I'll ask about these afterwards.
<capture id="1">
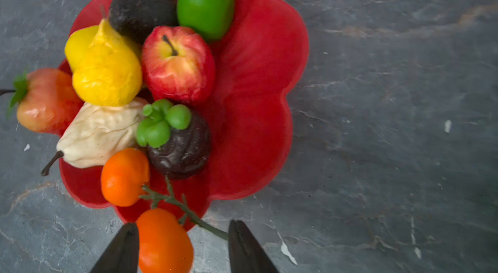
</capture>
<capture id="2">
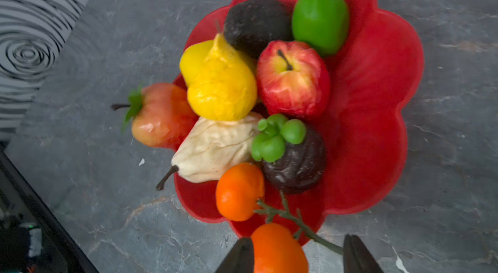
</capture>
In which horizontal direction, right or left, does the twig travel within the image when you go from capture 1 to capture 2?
Right.
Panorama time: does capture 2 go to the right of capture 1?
No.
